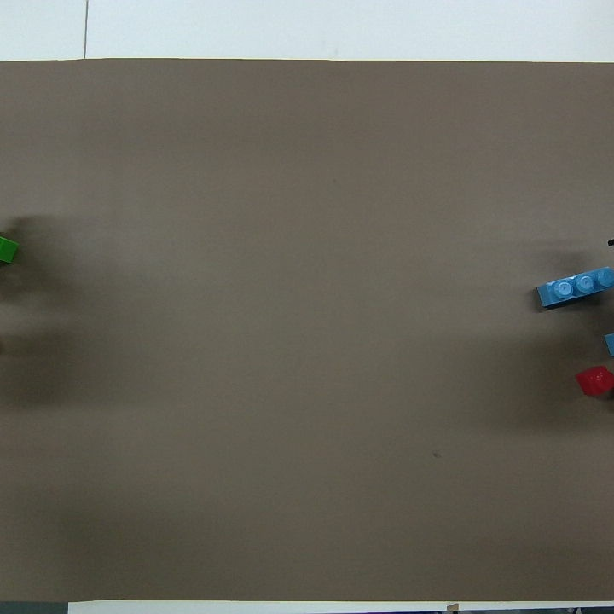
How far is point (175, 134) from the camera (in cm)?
88.9
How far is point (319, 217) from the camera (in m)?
0.877
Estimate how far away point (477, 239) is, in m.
0.872
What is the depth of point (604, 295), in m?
0.850
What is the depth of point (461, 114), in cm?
89.0
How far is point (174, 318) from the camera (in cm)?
85.6
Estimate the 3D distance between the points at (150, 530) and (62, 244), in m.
0.434
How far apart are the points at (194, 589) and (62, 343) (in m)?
0.396
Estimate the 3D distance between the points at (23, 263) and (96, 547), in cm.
42.2
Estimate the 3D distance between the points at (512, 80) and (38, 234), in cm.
75.6
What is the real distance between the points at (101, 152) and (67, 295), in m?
0.223
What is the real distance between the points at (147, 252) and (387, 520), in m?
0.522
